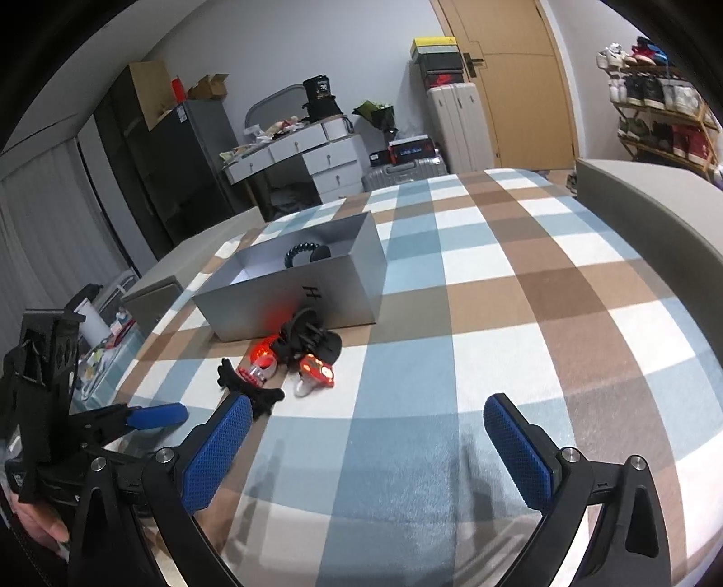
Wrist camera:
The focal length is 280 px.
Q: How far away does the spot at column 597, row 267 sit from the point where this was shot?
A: Maybe 19.0 cm.
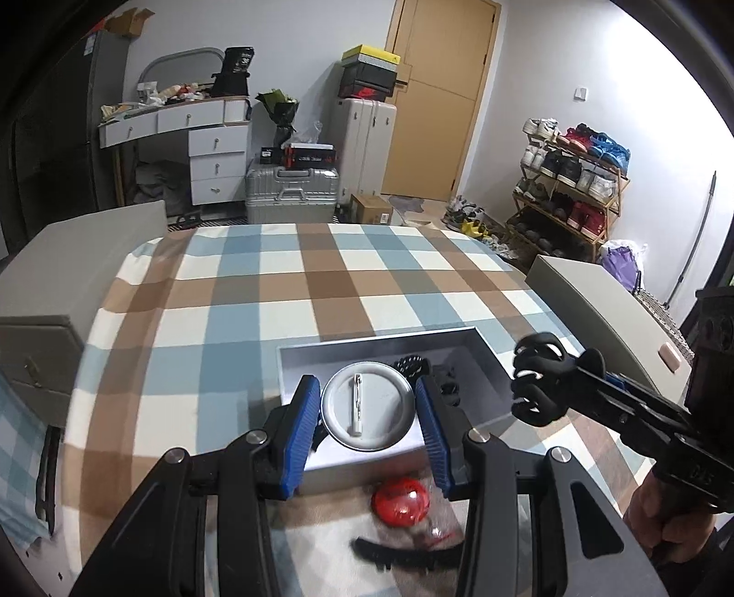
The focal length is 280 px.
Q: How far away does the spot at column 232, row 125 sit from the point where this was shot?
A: Maybe 113.5 cm.
